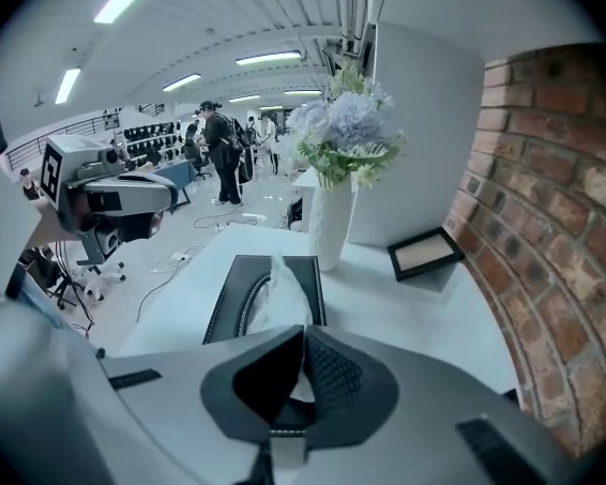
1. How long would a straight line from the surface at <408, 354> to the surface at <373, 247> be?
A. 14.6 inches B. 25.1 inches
A
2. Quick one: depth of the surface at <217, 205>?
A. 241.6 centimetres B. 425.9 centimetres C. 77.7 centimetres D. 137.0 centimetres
A
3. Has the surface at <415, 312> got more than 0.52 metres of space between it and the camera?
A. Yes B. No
B
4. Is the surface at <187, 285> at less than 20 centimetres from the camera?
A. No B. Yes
A
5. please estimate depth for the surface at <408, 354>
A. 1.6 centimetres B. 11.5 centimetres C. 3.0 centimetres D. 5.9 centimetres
D
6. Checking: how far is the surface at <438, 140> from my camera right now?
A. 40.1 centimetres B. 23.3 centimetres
B
